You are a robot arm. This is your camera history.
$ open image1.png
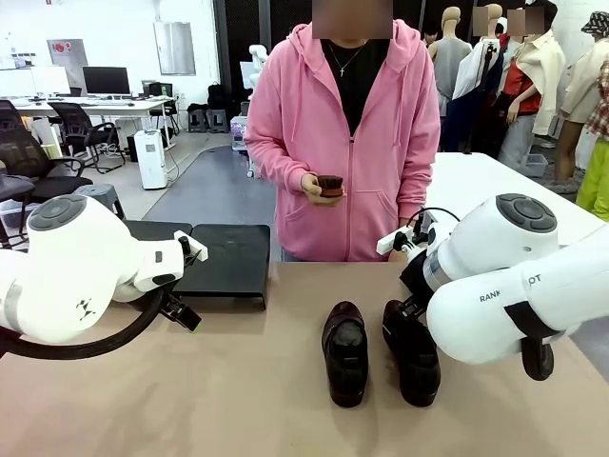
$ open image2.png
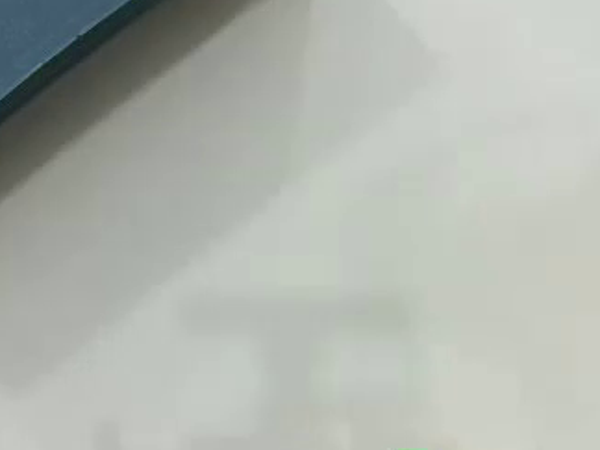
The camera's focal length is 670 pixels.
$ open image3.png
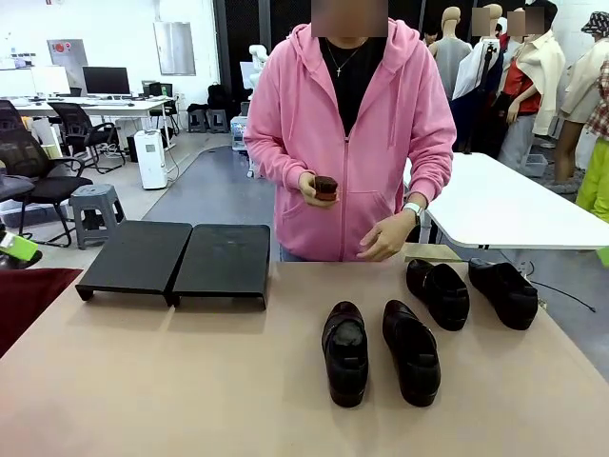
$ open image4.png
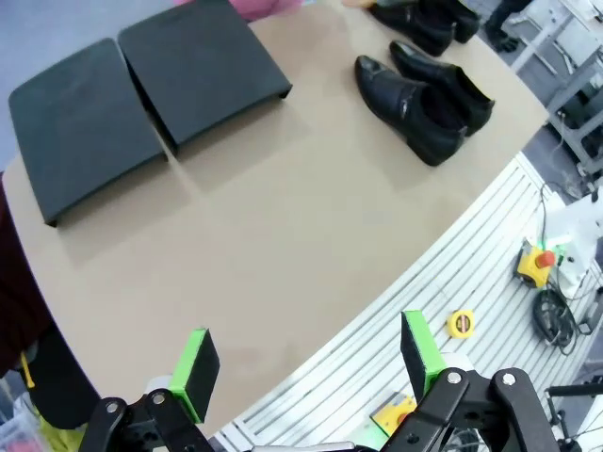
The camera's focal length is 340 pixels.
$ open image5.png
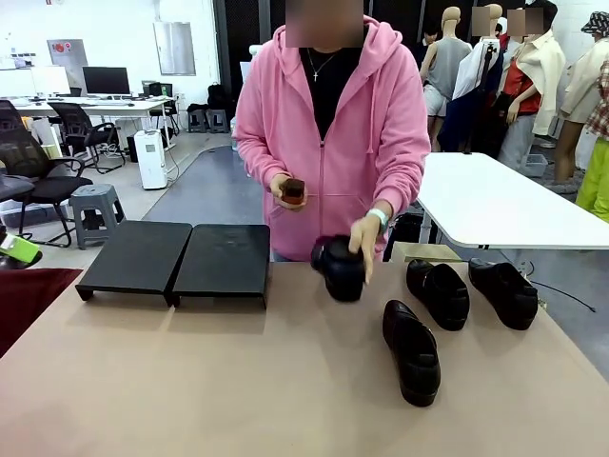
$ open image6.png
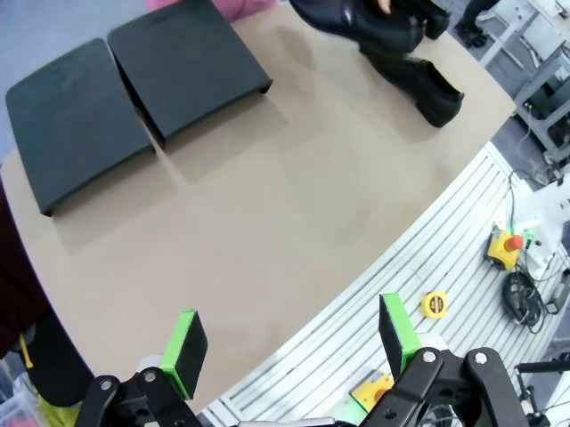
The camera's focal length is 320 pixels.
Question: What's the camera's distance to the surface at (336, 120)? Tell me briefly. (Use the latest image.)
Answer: Depth: 60.8 cm.

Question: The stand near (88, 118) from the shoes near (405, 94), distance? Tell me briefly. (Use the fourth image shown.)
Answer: approx 52.1 cm

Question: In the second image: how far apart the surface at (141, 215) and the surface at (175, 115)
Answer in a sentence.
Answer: They're about 4.2 cm apart.

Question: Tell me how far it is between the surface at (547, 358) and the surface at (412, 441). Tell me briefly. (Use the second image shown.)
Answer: ~6.1 cm

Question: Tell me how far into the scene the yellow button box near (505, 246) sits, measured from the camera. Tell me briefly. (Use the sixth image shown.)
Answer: Depth: 67.8 cm.

